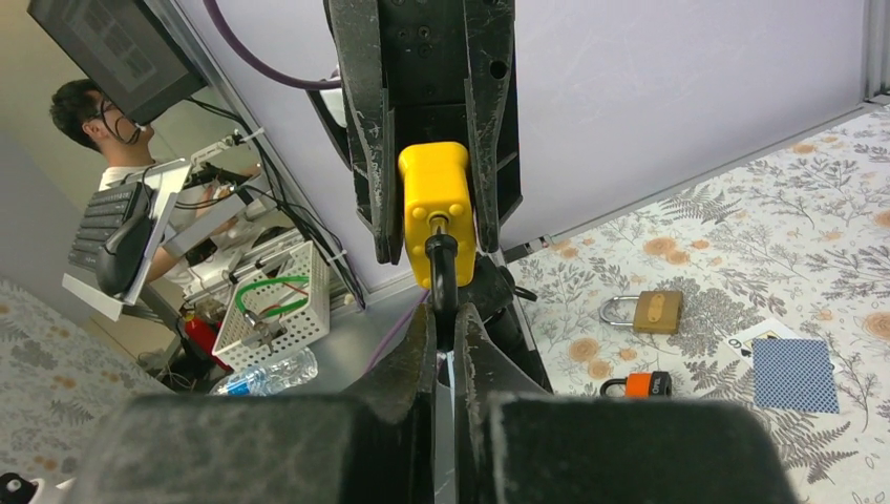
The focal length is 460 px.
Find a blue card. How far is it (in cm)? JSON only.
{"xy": [792, 361], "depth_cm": 45.4}
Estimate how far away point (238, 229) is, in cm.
146.3
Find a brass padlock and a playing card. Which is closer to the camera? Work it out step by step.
Brass padlock: at (659, 303), depth ≈ 56.6 cm
Playing card: at (770, 330), depth ≈ 49.3 cm
Compare the depths: 49.3 < 56.6
Closer to the camera: playing card
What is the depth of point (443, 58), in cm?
21.0
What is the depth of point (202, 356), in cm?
253.6
